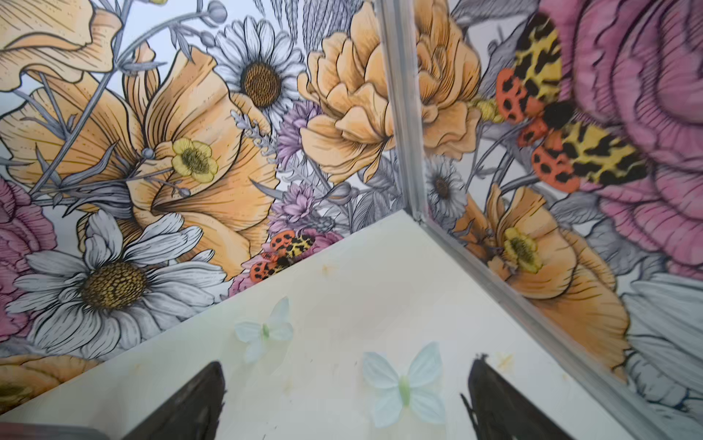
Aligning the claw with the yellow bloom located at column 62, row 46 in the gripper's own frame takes 31 cm left and 13 cm up.
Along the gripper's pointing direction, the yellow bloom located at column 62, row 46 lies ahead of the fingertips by 26 cm.
